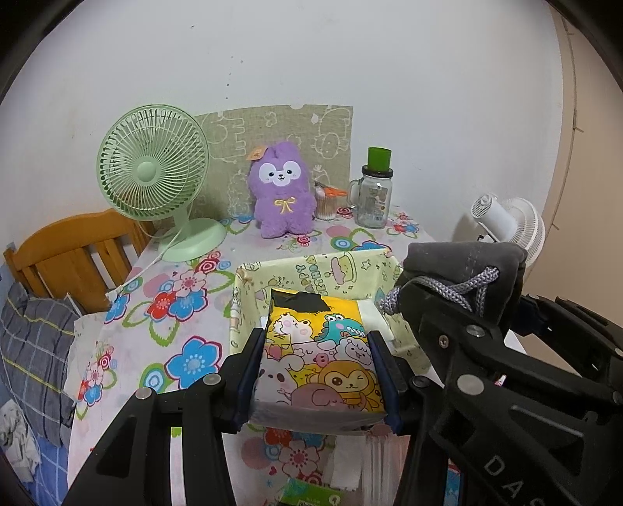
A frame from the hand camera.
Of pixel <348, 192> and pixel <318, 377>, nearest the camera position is pixel <318, 377>.
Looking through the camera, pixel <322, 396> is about 3.0 inches away.
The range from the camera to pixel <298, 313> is 4.5 inches.
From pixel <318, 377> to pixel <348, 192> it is 23.9 inches.
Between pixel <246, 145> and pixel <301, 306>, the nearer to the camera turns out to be pixel <301, 306>.
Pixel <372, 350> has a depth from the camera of 4.0 inches.
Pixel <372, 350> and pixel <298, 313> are 1.5 inches apart.
